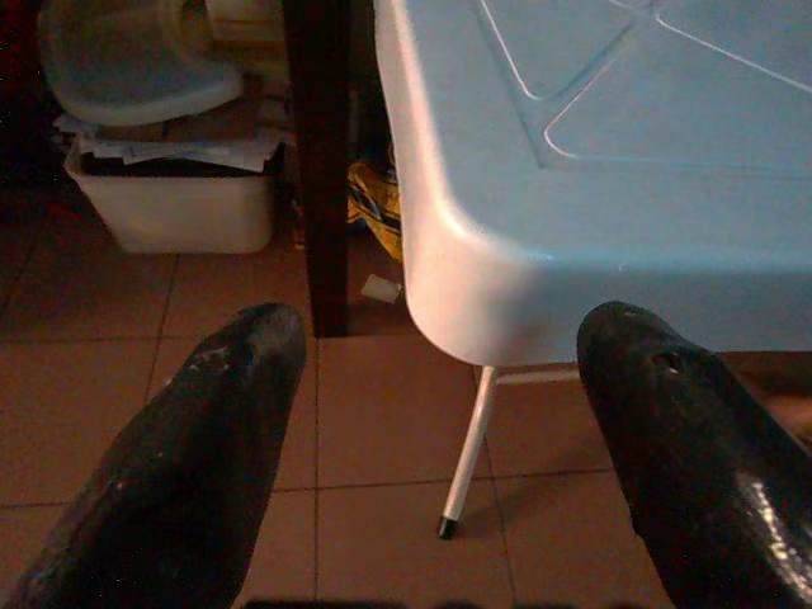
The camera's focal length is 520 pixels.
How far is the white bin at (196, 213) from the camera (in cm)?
83.4
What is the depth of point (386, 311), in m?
0.92
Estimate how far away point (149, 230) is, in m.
0.90
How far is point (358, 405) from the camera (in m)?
0.82
